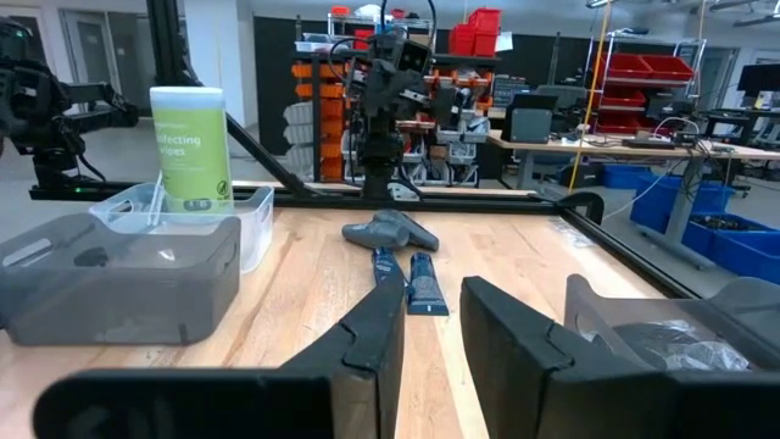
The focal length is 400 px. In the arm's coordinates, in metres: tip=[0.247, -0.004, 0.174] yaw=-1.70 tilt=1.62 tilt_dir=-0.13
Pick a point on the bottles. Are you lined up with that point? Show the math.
Bottles: pixel (424, 288)
Going straight down, the gripper lands: below the picture
Offset right in the picture ≈ 0.032 m
Offset up in the picture ≈ 0.303 m
Picture right, in the arm's axes = (cos(yaw), sin(yaw)) = (cos(-1.70), sin(-1.70)) = (-0.129, -0.992)
Picture up, in the arm's axes = (-sin(yaw), cos(yaw)) = (0.992, -0.129)
Move = offset right × picture right + offset up × picture up = 0.032 × (-0.129, -0.992) + 0.303 × (0.992, -0.129) = (0.296, -0.071) m
New position = tip + move = (0.247, -0.004) + (0.296, -0.071) = (0.543, -0.075) m
Distance to move = √(0.296² + (-0.071)²) = 0.304 m
Lined up (within 0.02 m)? 0.304 ≥ 0.02, so no
